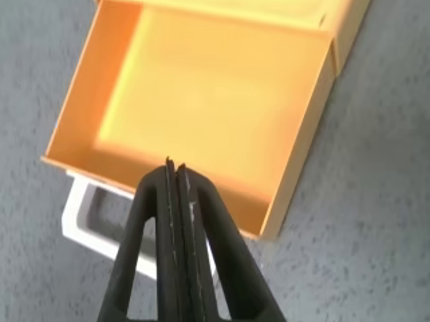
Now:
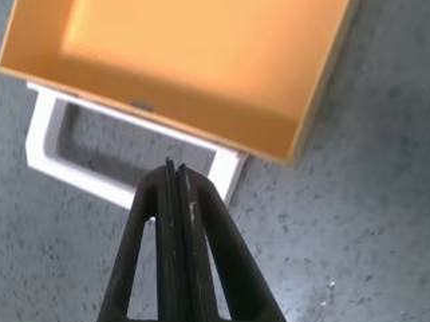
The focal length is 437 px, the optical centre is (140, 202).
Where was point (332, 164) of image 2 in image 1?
[305, 241]
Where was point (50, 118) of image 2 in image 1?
[82, 198]
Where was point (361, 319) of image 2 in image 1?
out of view
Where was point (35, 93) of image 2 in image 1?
[72, 178]
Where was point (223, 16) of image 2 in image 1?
[219, 124]
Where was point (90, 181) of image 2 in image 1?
[111, 249]
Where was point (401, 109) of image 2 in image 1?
[356, 199]
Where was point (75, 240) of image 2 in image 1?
[97, 299]
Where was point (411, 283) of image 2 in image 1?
out of view
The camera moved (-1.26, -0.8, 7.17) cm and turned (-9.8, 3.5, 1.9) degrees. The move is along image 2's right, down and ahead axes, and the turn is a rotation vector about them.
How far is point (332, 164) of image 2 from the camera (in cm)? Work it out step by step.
Same point in image 1: (305, 241)
Lens distortion: small
With the camera's turn undone = (305, 241) rotated by (9.8, -3.5, -1.9) degrees = (275, 161)
Shift in x = 275 − 332 = -57 px
Pixels from centre = 275 − 140 = 135 px
Depth = (focal length × move right − pixels from centre × move ahead) / shift = (437 × (-1.26) − 135 × 7.17) / (-57) = (-550.62 − 967.95) / (-57) = -1518.57 / (-57) = 26.6 cm
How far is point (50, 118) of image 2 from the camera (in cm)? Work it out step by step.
Same point in image 1: (82, 198)
Lens distortion: small
With the camera's turn undone = (82, 198) rotated by (9.8, -3.5, -1.9) degrees = (52, 124)
Shift in y = 124 − 118 = 6 px, too small to triangulate
Estimated depth ≈ 30.0 cm
